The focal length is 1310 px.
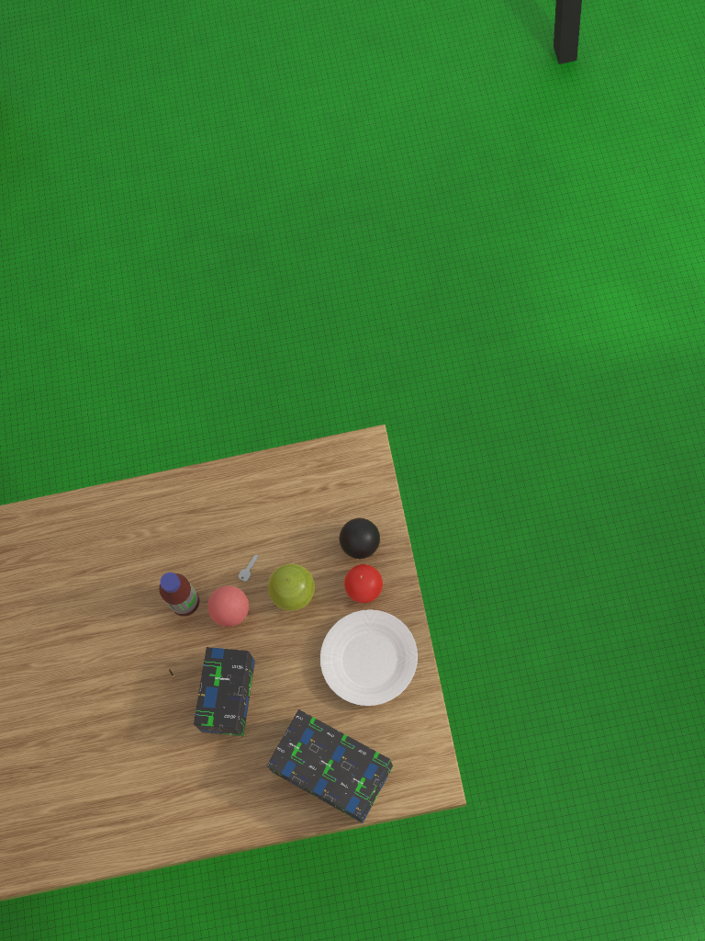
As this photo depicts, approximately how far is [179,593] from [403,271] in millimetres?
1316

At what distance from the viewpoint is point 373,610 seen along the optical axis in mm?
2121

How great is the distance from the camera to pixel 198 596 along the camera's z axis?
217.8 centimetres

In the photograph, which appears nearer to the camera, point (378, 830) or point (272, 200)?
point (378, 830)

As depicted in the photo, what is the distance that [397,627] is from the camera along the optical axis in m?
2.110

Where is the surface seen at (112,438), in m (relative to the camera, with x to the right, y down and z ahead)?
(-0.561, -0.074, 3.055)

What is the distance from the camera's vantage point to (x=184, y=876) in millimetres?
2660

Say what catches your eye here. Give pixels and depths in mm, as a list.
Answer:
- bottle (178, 594): 2090 mm
- ball (359, 538): 2122 mm

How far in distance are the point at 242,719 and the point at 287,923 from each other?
740mm

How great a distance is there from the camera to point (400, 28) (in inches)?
134.89

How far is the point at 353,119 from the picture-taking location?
10.928 ft

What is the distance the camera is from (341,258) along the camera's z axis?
317.8cm

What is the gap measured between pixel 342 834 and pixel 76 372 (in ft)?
4.129

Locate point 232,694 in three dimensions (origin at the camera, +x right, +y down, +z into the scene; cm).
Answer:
(-18.8, 35.0, 204.8)

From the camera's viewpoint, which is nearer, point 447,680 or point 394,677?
point 394,677

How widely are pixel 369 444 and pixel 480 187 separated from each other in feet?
3.912

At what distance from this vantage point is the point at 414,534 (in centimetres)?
289.0

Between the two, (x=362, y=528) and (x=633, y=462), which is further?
(x=633, y=462)
